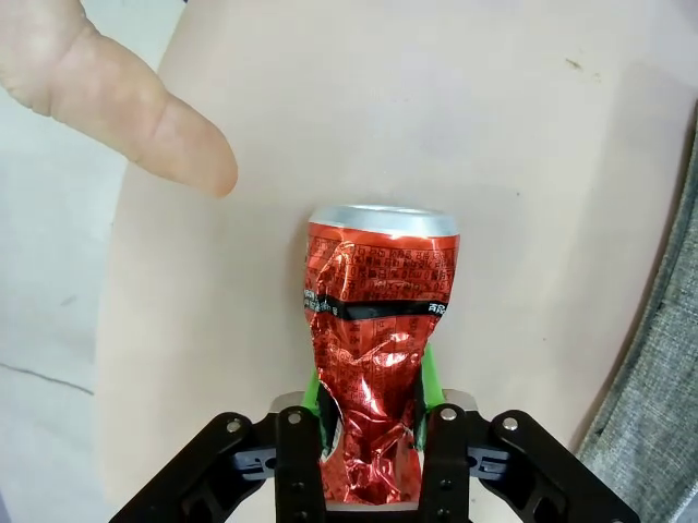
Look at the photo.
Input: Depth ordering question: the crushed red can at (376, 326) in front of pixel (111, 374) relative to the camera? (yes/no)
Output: Yes
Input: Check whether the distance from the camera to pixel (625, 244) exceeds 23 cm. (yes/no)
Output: No
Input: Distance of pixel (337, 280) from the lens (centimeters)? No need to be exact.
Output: 12 cm
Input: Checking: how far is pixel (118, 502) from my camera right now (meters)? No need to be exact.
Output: 0.19 m
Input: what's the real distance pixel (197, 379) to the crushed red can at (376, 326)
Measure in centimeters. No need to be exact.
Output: 10 cm
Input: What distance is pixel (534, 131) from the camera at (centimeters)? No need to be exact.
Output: 16 cm
